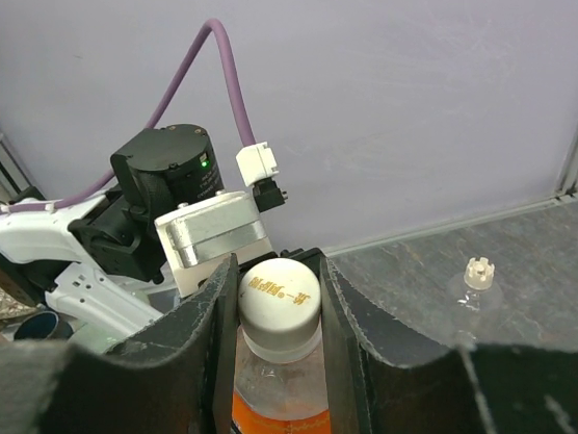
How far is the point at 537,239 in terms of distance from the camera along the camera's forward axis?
0.756 metres

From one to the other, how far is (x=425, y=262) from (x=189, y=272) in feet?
2.042

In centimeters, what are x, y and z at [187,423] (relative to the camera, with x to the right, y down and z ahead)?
(-0.8, 1.7, 3.3)

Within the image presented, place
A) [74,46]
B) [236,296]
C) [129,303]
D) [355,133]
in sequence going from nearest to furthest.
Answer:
[236,296] → [129,303] → [74,46] → [355,133]

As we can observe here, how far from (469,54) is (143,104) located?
1.738 ft

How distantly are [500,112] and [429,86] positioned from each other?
0.542ft

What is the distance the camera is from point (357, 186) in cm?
79.2

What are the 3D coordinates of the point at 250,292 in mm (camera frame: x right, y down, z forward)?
(-10, 20, 109)

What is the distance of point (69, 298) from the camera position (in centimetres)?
47.7

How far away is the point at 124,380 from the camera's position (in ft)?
0.106

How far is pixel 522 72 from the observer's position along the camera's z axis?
69.9 cm

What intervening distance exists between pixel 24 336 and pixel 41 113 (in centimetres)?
38.3

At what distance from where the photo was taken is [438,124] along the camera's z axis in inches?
28.97

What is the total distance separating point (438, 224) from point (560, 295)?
0.264m

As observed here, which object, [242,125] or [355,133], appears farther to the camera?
[355,133]

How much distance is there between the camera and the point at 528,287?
2.239 ft

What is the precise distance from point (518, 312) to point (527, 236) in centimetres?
18.4

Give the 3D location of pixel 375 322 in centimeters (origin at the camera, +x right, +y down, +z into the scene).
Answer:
(1.9, 2.3, 9.0)

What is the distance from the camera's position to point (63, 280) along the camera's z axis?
47.6cm

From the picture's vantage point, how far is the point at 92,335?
0.639 m

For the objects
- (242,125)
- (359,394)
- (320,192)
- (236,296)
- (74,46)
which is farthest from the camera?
(320,192)

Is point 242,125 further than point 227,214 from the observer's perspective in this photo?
Yes
